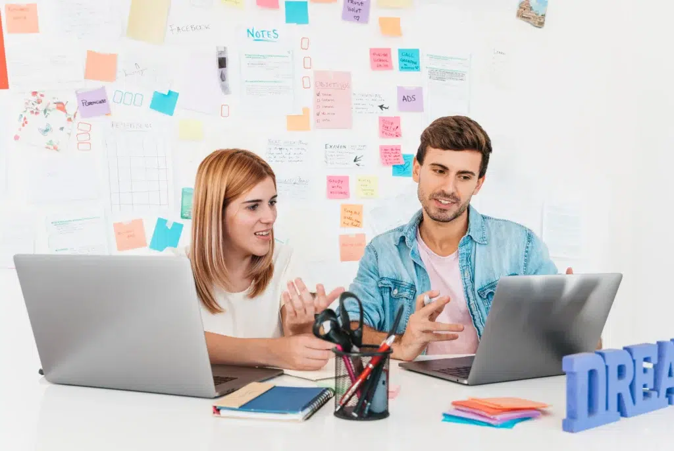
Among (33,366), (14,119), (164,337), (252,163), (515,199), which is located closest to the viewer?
(164,337)

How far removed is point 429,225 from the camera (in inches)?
83.3

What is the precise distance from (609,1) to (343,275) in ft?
5.62

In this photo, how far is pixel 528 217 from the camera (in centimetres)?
295

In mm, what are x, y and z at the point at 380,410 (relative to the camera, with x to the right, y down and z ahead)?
(66, 283, 1029)

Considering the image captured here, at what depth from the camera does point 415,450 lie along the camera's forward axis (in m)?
0.89

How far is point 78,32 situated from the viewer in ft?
8.29

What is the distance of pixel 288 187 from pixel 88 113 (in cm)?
81

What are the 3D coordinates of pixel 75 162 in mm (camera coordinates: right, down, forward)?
(-983, -236, 2525)

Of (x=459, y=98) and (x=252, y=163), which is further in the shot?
(x=459, y=98)

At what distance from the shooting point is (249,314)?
1.93m

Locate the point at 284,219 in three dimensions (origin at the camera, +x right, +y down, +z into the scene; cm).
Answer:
(-21, -2, 272)

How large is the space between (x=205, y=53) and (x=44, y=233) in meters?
0.92

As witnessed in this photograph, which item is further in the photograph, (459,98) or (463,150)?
(459,98)

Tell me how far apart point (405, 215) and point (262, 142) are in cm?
66

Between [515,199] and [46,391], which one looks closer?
[46,391]

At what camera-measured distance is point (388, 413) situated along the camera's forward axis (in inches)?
41.3

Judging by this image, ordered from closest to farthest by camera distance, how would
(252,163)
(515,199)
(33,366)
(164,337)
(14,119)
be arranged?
(164,337) → (33,366) → (252,163) → (14,119) → (515,199)

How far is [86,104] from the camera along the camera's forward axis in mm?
2529

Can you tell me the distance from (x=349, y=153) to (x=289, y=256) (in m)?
0.82

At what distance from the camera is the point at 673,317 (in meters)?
2.86

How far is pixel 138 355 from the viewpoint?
1172 millimetres

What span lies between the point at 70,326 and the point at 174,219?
4.65ft
